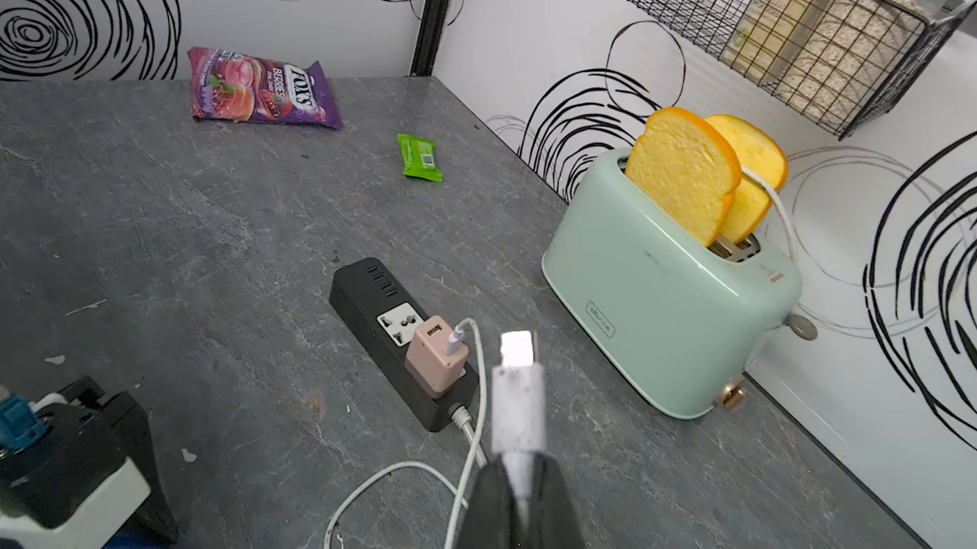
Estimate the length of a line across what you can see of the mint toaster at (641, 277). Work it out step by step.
Real size ≈ 21.6 cm
Endpoints: (560, 223), (753, 353)
Size in the image = √((753 - 560)² + (353 - 223)²) = 233 px
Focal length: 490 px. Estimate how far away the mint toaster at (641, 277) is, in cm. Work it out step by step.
Distance from the camera = focal length · real size / size in the image = 490 · 21.6 / 233 = 45.4 cm
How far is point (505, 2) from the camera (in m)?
0.806
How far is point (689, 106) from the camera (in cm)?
62.2
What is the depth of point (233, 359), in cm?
38.7
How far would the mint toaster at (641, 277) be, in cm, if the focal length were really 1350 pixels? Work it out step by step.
Distance from the camera = focal length · real size / size in the image = 1350 · 21.6 / 233 = 125.2 cm
